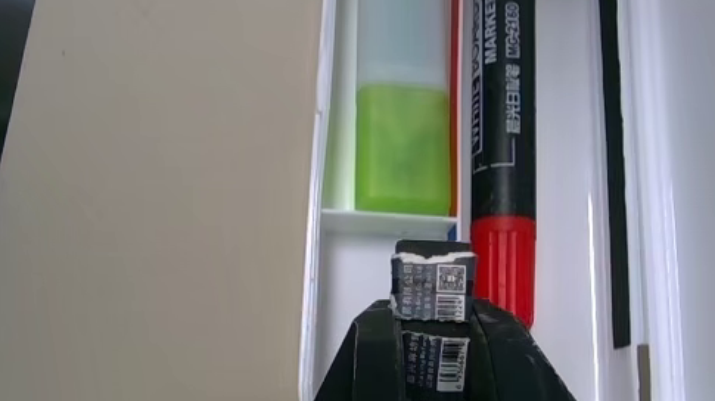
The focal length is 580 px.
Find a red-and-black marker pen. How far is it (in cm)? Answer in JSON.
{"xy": [501, 127], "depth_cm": 15.8}
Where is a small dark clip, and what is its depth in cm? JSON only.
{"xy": [432, 292], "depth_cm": 11.7}
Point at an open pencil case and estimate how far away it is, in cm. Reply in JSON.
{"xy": [616, 361], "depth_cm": 15.6}
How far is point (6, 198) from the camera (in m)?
0.154
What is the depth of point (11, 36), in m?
0.314
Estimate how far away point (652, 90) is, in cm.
16.4
